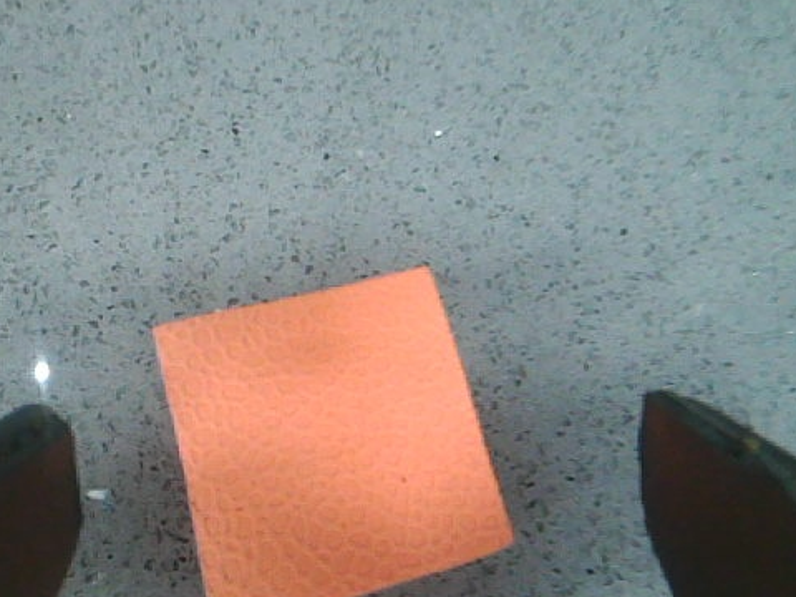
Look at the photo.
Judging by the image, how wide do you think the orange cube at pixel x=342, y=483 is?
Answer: 5.8cm
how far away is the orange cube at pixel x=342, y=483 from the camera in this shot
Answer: 15.6cm
